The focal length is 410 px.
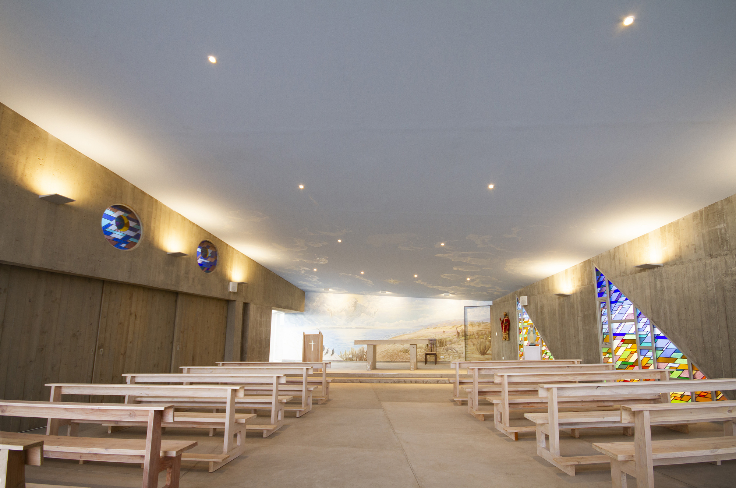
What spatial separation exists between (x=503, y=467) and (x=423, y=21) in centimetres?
368

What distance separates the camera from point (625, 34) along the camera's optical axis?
2.86m

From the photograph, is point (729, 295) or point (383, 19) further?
point (729, 295)

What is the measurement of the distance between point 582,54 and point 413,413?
492 centimetres

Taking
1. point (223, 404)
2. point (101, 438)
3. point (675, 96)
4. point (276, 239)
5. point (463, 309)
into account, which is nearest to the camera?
point (101, 438)

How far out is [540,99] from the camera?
11.9 feet

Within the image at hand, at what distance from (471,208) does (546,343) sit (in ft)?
18.5

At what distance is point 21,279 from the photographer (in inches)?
196

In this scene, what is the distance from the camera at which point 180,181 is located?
6.43 metres

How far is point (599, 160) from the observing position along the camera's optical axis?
177 inches

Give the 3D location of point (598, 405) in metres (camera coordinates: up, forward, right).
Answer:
(-1.94, 4.89, 2.77)

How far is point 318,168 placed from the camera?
5461mm

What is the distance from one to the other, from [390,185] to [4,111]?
4.59 meters

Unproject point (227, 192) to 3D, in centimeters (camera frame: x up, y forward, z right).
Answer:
(84, 667, -230)

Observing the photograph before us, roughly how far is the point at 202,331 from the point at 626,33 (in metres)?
9.04

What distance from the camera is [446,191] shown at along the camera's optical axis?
569 centimetres

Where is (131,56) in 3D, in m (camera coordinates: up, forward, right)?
(1.73, 3.75, -2.18)

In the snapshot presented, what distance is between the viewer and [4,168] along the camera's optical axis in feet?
14.9

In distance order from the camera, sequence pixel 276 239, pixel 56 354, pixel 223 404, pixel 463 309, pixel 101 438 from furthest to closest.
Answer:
1. pixel 463 309
2. pixel 276 239
3. pixel 56 354
4. pixel 223 404
5. pixel 101 438

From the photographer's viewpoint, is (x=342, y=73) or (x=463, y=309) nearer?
(x=342, y=73)

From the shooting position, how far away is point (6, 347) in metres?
4.74

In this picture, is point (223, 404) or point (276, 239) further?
point (276, 239)

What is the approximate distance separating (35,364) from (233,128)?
3.87 meters
